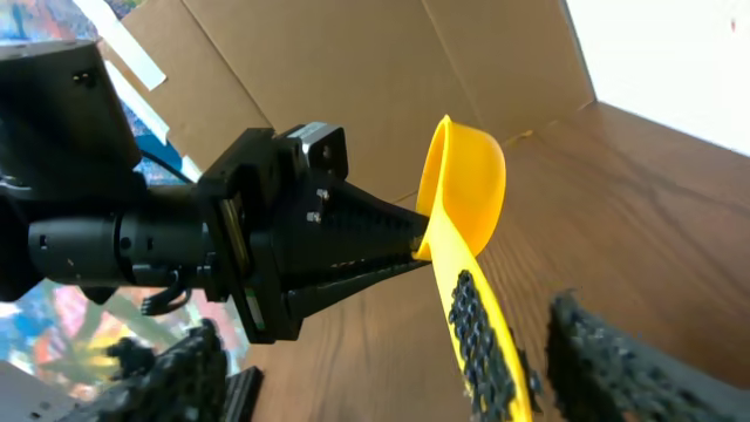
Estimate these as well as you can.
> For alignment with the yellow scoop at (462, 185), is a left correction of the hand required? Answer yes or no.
No
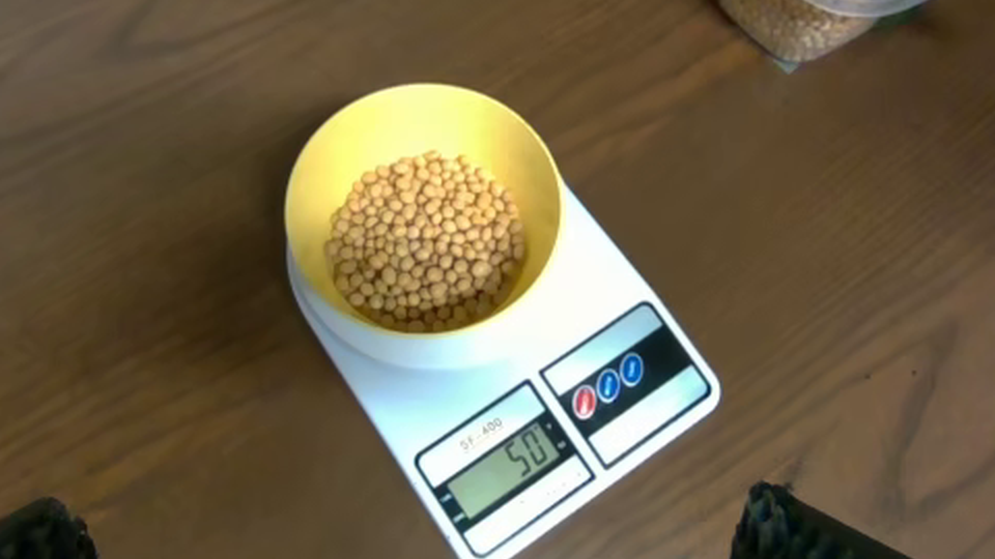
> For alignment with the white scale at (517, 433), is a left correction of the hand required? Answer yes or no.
No
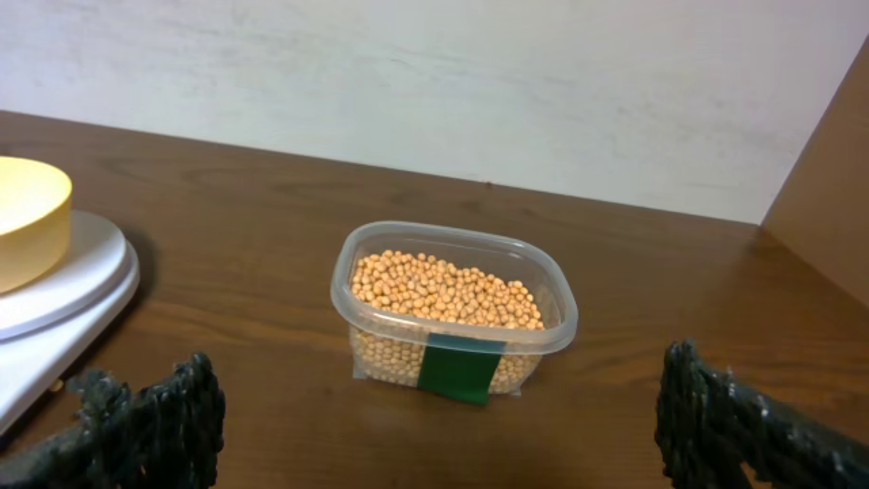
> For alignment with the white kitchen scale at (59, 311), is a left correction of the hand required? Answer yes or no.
Yes
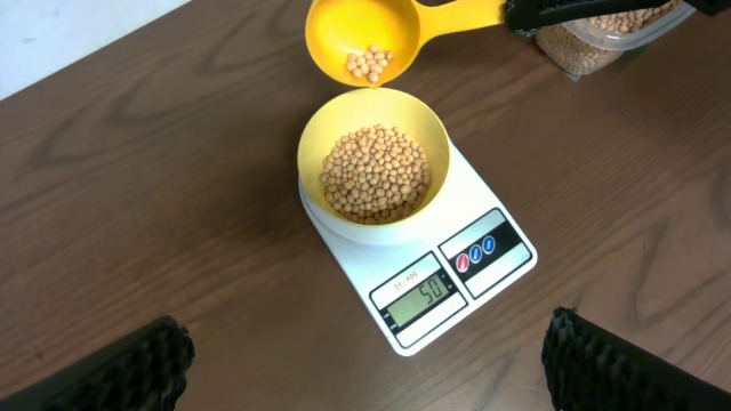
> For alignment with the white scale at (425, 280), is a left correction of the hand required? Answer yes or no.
No
